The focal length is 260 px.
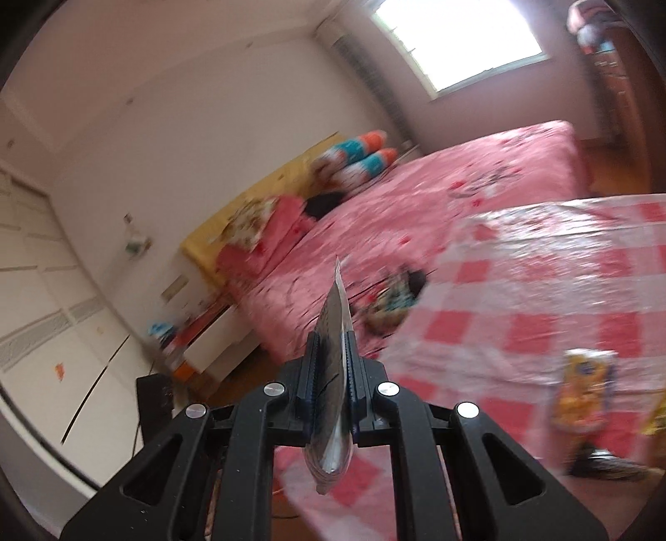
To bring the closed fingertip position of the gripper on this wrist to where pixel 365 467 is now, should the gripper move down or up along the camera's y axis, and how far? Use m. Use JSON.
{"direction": "down", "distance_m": 0.162}

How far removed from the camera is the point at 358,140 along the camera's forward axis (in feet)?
6.54

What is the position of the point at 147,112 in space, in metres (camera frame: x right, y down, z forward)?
(-1.729, -1.497, 1.511)

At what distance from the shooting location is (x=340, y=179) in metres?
2.00

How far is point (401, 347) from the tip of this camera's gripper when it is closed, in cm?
22.8

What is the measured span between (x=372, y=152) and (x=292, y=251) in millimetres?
1160

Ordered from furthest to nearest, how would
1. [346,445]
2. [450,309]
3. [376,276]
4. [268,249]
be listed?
1. [268,249]
2. [376,276]
3. [450,309]
4. [346,445]

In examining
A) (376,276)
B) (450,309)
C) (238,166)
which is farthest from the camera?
(238,166)

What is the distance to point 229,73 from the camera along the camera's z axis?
1832 millimetres

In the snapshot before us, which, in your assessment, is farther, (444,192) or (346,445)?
(444,192)

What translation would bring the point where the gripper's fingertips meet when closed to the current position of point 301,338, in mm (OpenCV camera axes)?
(-99, 144, 589)

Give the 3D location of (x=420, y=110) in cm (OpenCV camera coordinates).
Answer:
(96.3, -187.0, 236.2)

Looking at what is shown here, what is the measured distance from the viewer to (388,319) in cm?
53.1

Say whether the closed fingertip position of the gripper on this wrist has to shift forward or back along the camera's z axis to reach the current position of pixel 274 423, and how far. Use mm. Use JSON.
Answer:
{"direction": "back", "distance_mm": 64}

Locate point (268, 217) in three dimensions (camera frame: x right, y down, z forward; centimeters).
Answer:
(-43.6, -38.2, 161.8)

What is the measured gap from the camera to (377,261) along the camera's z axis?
841mm

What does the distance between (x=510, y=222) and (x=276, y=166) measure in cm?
222.0

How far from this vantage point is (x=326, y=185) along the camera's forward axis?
7.172 feet

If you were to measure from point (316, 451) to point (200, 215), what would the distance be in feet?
7.27

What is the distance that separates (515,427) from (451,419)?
17.9 cm

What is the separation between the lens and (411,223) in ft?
2.97

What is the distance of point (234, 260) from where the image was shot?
166.1cm

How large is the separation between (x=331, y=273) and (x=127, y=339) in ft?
5.75

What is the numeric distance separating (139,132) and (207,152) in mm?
747

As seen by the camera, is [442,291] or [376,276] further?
[376,276]

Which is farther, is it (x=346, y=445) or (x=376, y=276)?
(x=376, y=276)

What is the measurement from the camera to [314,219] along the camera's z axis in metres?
1.92
